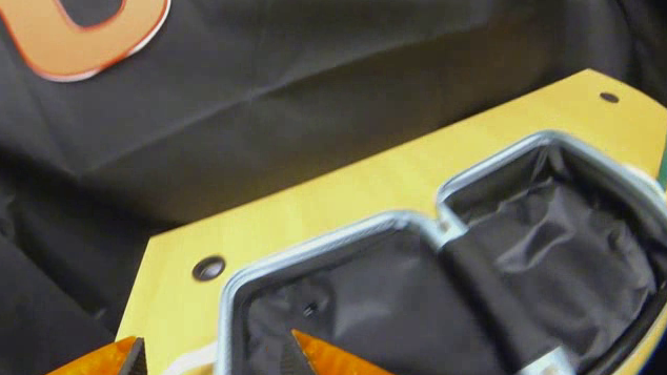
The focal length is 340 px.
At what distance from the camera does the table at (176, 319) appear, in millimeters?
Roughly 332 mm
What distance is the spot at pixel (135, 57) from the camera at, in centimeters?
Roughly 38.0 cm
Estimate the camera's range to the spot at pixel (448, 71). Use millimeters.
Roughly 516 mm
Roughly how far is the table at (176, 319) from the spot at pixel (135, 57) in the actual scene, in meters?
Roughly 0.408 m
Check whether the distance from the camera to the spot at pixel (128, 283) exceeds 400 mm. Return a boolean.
True
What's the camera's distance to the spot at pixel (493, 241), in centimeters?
Roughly 34.2 cm
